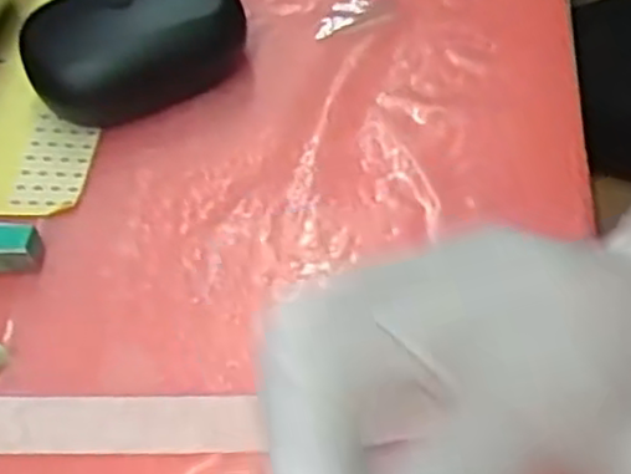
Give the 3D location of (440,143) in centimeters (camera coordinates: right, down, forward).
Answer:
(4.8, -3.6, 33.7)

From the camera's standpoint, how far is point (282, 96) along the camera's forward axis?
1.152ft

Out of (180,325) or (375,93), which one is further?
(375,93)

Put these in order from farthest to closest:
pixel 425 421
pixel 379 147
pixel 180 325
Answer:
pixel 379 147, pixel 180 325, pixel 425 421

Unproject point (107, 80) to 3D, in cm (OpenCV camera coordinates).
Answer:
(-7.7, -5.8, 33.1)

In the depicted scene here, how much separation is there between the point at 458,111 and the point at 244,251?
0.10 metres

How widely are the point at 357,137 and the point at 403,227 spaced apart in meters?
0.04

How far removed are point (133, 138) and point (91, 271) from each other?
0.196ft

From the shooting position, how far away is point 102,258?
0.32 metres

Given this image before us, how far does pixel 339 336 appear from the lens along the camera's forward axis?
0.546 ft

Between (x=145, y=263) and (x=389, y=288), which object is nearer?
(x=389, y=288)

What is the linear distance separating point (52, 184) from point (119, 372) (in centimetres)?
8.5

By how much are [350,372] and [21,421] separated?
6.59 inches

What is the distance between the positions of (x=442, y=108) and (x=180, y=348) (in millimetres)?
137

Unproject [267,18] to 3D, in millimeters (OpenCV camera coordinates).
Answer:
(-20, -93, 378)

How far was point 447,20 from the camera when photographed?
0.37 metres

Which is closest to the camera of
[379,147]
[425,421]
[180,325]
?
[425,421]

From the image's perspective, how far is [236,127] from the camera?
346mm

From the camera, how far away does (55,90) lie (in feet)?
1.09

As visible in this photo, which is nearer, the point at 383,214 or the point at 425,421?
the point at 425,421

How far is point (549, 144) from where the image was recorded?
33.7cm

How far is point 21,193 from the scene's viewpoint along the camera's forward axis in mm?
338

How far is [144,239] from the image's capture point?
0.32 metres
